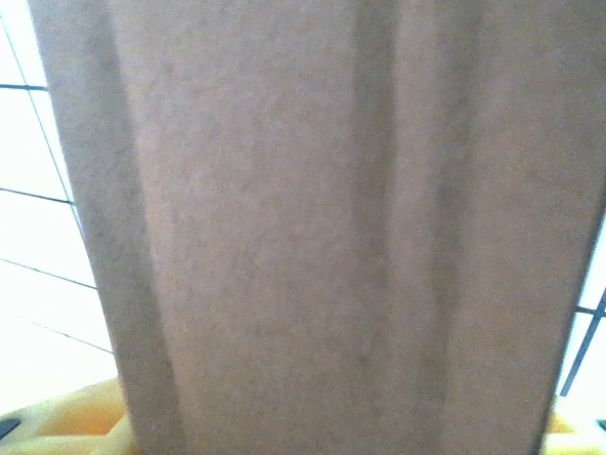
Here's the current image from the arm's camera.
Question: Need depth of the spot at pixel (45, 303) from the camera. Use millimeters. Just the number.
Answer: 477

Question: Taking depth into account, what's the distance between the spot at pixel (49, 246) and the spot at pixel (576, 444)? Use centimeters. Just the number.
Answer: 46.2

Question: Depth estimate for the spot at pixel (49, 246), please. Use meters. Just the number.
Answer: 0.410

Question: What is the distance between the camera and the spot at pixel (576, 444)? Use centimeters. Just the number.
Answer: 6.0

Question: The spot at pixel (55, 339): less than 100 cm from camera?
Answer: yes

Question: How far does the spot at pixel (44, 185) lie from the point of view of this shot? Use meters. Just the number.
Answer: 0.363

